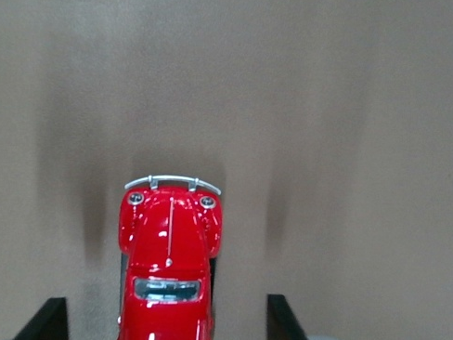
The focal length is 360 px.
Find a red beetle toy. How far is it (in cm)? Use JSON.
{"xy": [167, 277], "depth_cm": 13.9}
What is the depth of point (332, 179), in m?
0.172
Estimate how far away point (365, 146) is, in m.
0.171
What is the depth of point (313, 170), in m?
0.171
